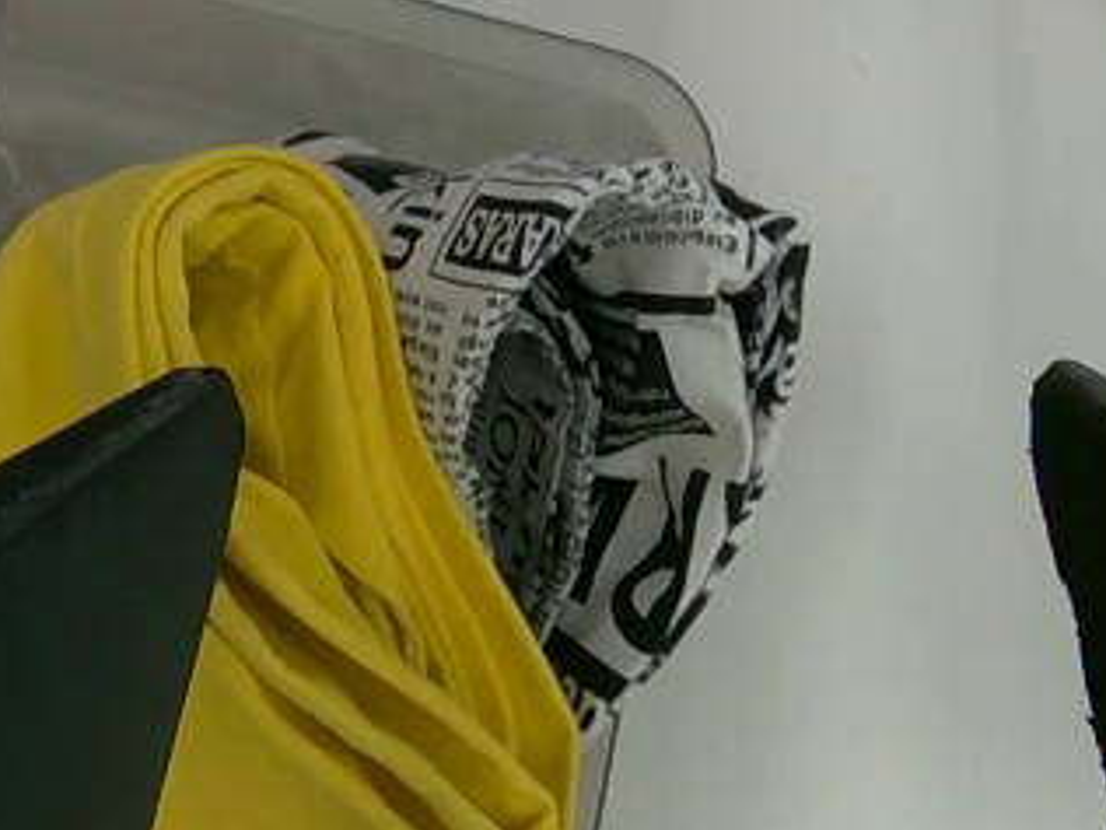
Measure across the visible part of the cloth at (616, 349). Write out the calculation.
True size ≈ 10.2 cm
Opposite edges: (433, 437), (806, 260)
Size in pixels = sqrt((806 - 433)^2 + (437 - 260)^2) = 413 px
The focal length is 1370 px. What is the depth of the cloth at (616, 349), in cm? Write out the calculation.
Depth = focal length * true size / size in pixels = 1370 * 10.2 / 413 = 33.8 cm
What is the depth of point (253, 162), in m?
0.325
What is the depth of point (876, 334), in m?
0.530
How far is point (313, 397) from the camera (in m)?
0.339
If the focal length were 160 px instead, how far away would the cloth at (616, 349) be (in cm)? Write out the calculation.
Depth = focal length * true size / size in pixels = 160 * 10.2 / 413 = 4.0 cm
